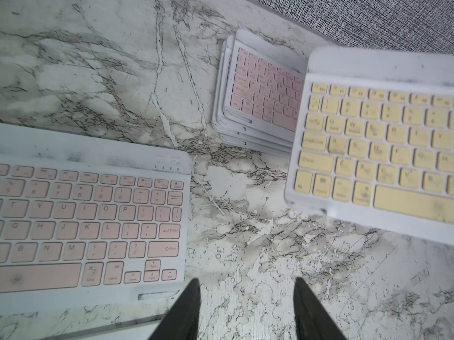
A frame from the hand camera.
What forward distance along the gripper's axis separates the fingertips from the pink keypad at x=68, y=215?
8.3 cm from the fingertips.
Work out how far left or right the pink keypad at x=68, y=215 is from the claw.
Around 16.1 cm left.
